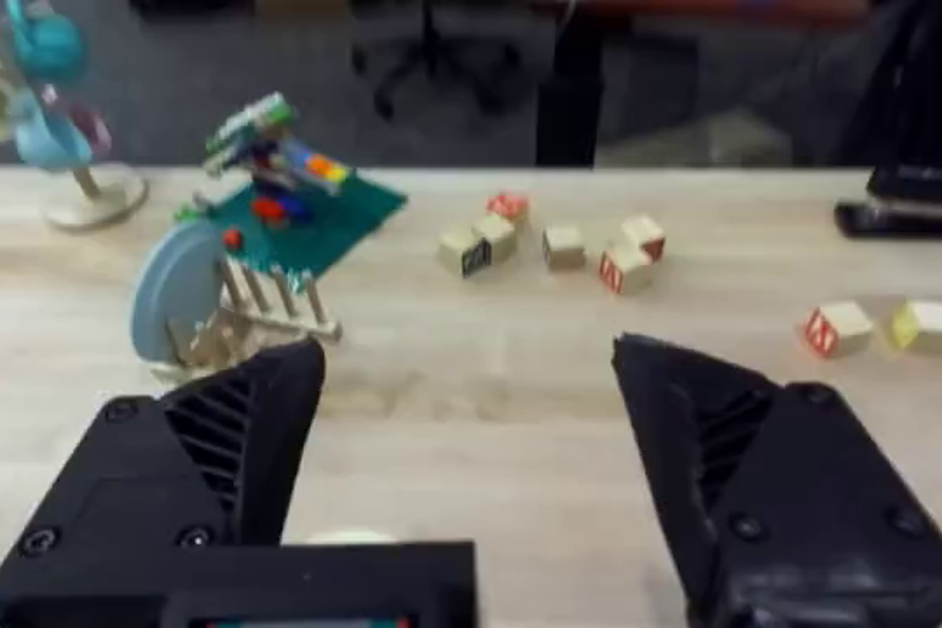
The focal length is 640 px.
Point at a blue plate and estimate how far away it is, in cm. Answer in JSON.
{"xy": [180, 286], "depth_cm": 45.2}
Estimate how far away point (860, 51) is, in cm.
246.8
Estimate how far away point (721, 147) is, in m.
2.041
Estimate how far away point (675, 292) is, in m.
0.549
